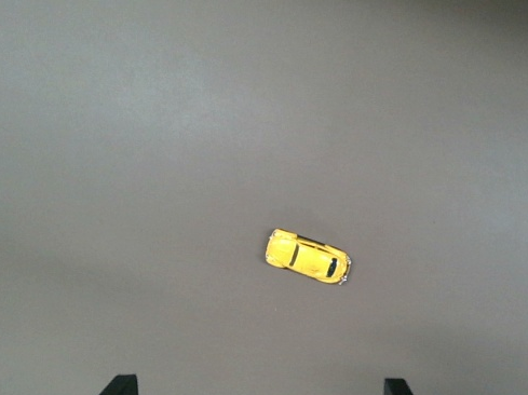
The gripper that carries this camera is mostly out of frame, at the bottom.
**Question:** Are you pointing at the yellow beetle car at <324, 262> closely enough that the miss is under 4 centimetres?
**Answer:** No

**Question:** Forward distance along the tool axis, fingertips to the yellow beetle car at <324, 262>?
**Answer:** That'd be 35.5 centimetres.

